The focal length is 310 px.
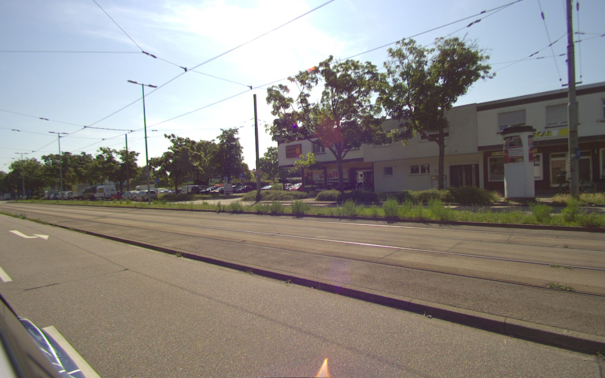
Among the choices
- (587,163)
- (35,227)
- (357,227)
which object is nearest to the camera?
(357,227)

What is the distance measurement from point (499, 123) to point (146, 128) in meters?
28.0

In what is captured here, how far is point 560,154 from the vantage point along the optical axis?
23.6m

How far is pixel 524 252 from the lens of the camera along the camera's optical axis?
6.01m

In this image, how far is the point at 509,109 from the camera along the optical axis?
23.2 meters

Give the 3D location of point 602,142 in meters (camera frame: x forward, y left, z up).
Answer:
(21.49, -20.81, 3.04)

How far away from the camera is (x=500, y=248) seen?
257 inches

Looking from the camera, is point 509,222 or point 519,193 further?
point 519,193

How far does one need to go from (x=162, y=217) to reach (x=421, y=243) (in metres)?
14.4

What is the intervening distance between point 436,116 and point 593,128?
10633mm

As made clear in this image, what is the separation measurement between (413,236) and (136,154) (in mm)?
62044

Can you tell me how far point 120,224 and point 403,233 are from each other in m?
13.1

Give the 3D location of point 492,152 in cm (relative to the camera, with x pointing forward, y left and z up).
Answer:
(2571, -1592, 284)

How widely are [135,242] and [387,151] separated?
80.9 feet

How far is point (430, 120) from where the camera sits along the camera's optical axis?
63.5 ft

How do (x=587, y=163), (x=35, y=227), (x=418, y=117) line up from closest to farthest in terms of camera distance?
(x=35, y=227), (x=418, y=117), (x=587, y=163)

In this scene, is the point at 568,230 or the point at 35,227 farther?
the point at 35,227

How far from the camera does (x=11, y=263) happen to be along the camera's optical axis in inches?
279

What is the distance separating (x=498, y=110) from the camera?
23.7m

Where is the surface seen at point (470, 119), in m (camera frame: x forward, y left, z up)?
(24.88, -13.65, 5.27)

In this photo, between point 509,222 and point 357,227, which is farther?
point 357,227

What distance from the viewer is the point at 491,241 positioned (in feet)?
23.7

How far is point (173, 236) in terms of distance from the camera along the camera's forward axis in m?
10.2
